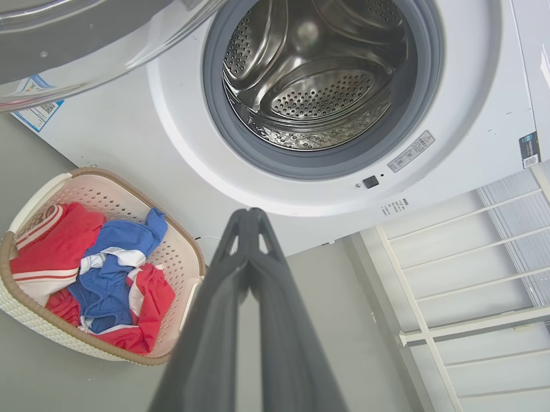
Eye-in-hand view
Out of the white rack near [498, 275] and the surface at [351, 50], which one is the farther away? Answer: white rack near [498, 275]
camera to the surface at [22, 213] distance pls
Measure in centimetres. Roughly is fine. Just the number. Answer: 31
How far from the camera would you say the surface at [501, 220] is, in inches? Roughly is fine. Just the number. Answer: 62
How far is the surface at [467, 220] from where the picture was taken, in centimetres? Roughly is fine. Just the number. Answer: 167
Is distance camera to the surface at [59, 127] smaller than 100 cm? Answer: Yep.
